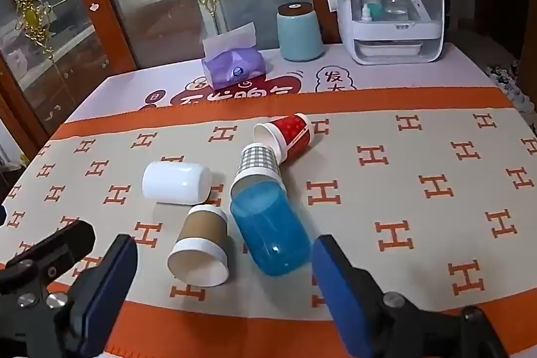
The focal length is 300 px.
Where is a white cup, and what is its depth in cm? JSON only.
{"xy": [176, 183], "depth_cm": 43.2}
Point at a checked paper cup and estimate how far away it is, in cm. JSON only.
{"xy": [256, 163], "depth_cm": 39.7}
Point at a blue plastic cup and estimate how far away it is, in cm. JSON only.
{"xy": [270, 230], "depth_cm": 32.9}
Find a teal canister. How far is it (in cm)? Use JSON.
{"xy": [300, 32], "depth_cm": 67.0}
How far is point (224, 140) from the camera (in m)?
0.557
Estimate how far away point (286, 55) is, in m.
0.737
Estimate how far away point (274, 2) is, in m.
0.778
